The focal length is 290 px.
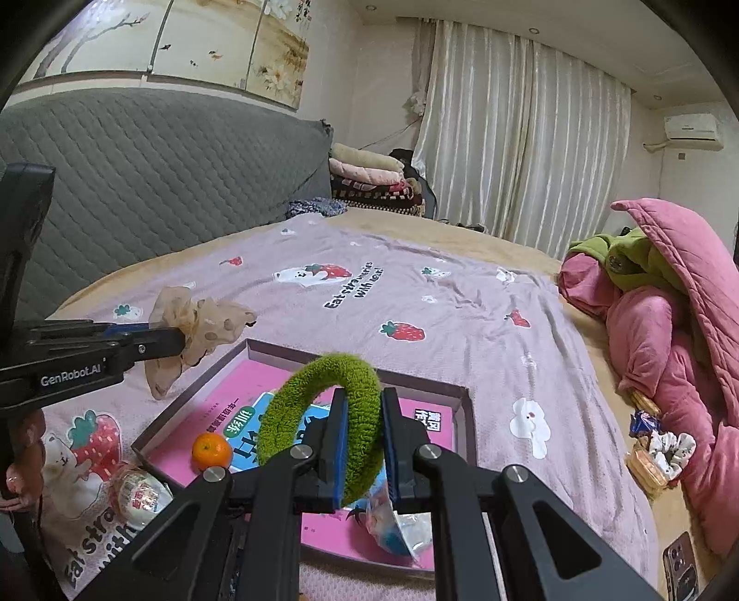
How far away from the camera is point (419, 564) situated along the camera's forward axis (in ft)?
0.514

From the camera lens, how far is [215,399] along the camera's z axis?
29.4 centimetres

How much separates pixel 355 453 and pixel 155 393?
15.7 centimetres

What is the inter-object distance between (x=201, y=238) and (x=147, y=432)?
827 mm

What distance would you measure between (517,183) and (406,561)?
281.4 centimetres

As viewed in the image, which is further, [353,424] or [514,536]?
[353,424]

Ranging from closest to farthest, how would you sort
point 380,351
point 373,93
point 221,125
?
point 380,351 → point 221,125 → point 373,93

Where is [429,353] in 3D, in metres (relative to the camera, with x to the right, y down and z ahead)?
(0.099, 0.047, 0.437)

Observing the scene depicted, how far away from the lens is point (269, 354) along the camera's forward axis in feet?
1.211

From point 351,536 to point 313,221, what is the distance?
1.018 m

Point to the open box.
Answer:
(258, 353)

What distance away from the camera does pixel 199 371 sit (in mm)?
331

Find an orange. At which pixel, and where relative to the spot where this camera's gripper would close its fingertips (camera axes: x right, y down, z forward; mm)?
(211,452), offset (-136, 75, 71)

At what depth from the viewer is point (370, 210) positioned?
1640 millimetres

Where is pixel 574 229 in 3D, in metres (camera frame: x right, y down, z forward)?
(2.029, -0.926, 2.115)

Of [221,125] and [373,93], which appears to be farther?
[373,93]

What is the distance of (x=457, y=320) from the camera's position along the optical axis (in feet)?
1.756

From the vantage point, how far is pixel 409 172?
2057 mm

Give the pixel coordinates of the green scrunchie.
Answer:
[323,398]

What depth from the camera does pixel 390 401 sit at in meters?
0.108
